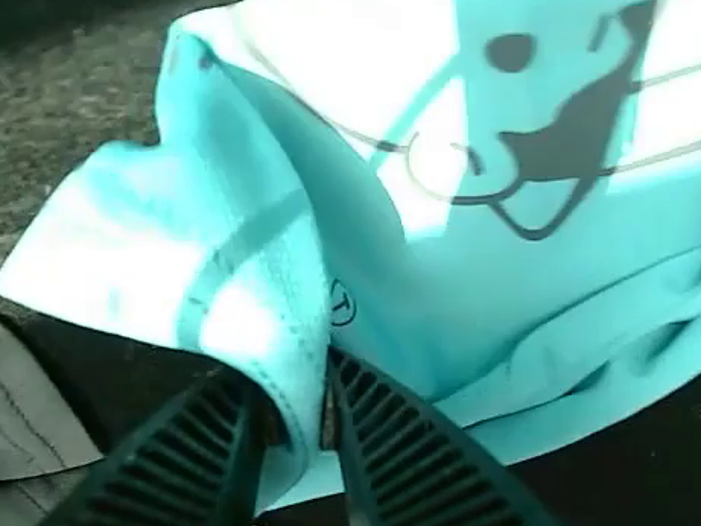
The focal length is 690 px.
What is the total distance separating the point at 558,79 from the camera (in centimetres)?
14.2

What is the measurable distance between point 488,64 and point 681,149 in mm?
50

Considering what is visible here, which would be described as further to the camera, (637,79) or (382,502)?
(637,79)

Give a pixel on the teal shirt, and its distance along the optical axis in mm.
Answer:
(345, 105), 141 mm

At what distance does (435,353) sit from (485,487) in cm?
8.2

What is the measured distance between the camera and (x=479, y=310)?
0.172 meters

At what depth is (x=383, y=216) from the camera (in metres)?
0.155

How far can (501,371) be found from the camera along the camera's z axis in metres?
0.181

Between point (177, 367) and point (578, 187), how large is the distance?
0.113 m

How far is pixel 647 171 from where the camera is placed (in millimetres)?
155

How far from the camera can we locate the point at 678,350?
18.1 centimetres

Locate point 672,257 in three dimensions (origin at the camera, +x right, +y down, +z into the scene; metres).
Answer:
(0.079, -0.001, 0.168)

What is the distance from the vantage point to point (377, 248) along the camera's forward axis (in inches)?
6.24

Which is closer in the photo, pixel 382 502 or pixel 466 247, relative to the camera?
pixel 382 502

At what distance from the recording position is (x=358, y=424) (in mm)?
110

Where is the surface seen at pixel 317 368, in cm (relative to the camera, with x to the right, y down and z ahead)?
(-0.6, 2.0, 12.9)

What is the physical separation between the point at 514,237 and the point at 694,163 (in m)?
0.043
